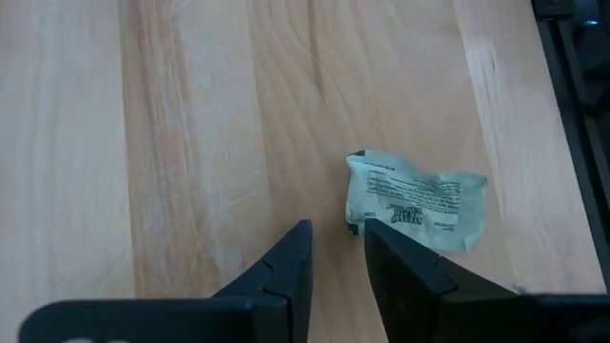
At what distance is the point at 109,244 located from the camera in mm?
97

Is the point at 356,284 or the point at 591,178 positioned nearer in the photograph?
the point at 356,284

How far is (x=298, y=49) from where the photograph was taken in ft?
0.397

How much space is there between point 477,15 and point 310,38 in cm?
7.9

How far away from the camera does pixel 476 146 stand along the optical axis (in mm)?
127

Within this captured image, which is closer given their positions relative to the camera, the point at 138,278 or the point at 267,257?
the point at 267,257

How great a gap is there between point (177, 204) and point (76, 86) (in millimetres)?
53

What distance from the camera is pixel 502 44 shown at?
0.137 m

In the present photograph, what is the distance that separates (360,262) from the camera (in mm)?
110

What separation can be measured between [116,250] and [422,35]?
142 millimetres

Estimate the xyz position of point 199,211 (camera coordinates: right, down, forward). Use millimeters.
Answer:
(-36, 12, 104)

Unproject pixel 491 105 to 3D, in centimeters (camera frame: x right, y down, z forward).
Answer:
(7.9, -3.0, 13.1)

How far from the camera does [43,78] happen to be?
0.102 m

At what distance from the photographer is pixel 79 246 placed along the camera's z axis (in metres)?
0.095

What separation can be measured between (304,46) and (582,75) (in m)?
0.128

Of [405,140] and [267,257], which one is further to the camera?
[405,140]

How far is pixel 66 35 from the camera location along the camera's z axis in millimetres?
106
